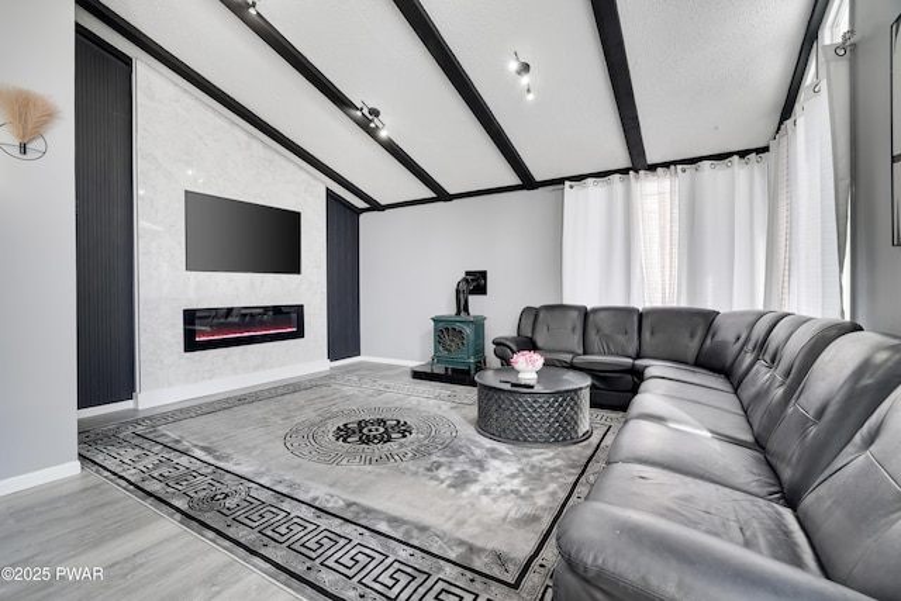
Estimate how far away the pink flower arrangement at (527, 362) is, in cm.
285.9
